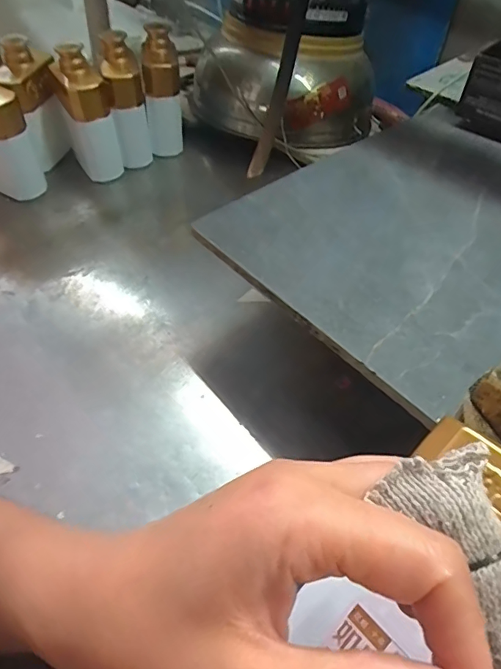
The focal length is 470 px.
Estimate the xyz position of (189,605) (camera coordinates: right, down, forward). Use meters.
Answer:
(-0.016, 0.069, 0.120)

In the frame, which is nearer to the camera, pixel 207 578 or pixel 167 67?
pixel 207 578

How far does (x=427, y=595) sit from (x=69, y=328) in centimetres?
47.2

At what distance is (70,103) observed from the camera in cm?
56.4

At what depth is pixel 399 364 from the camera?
335 mm

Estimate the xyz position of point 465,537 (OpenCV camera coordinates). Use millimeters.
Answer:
(59, 55, 127)

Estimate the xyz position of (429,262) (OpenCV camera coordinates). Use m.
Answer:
(0.157, -0.063, 0.407)

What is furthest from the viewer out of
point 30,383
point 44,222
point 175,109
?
point 175,109

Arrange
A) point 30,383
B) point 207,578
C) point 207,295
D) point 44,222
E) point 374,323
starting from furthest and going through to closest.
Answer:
1. point 44,222
2. point 207,295
3. point 30,383
4. point 374,323
5. point 207,578

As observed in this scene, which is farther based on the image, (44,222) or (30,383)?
(44,222)

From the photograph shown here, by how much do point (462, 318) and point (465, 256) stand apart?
0.077 metres

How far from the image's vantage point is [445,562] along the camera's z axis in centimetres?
11.3

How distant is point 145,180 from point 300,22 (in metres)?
0.304

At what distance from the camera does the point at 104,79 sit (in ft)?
1.804

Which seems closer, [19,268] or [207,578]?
[207,578]

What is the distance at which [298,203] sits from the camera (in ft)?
1.474

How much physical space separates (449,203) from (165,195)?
0.416 m

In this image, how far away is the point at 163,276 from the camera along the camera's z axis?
563mm

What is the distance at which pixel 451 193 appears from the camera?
477mm

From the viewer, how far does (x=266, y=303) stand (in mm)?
536

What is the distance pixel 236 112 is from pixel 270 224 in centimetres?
37.0

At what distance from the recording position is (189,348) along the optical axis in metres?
0.504

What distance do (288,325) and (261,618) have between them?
15.53 inches
